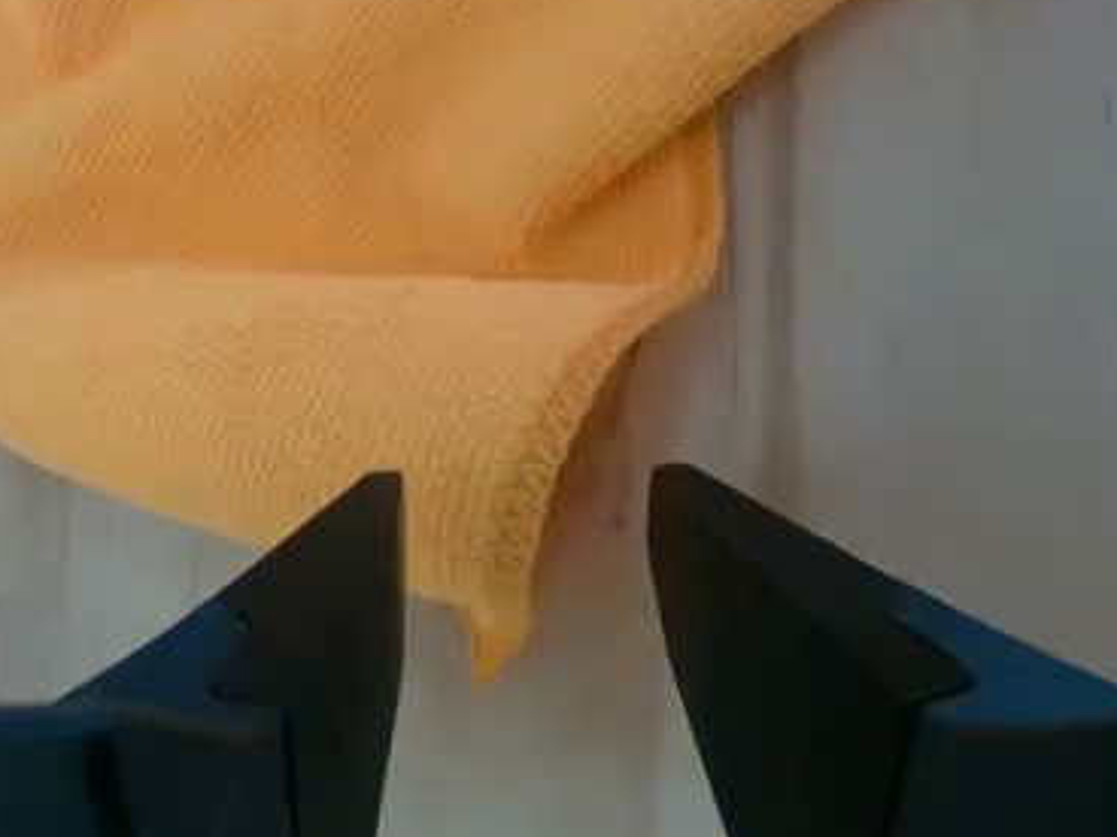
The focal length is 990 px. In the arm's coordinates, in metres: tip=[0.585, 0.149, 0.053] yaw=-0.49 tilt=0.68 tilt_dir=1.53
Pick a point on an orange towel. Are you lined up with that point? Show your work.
Orange towel: at (217, 74)
Where the gripper would land if lowered straight down: (554, 521)
Offset right in the picture ≈ -0.059 m
Offset up in the picture ≈ 0.079 m
Picture right, in the arm's axes = (cos(yaw), sin(yaw)) = (cos(-0.49), sin(-0.49)) = (0.882, -0.471)
Picture up, in the arm's axes = (-sin(yaw), cos(yaw)) = (0.471, 0.882)
Move = offset right × picture right + offset up × picture up = -0.059 × (0.882, -0.471) + 0.079 × (0.471, 0.882) = (-0.015, 0.097) m
Target = tip + move = (0.585, 0.149) + (-0.015, 0.097) = (0.570, 0.246) m
Length of the move = √((-0.015)² + 0.097²) = 0.098 m
Lined up (within 0.02 m)? 0.098 ≥ 0.02, so no
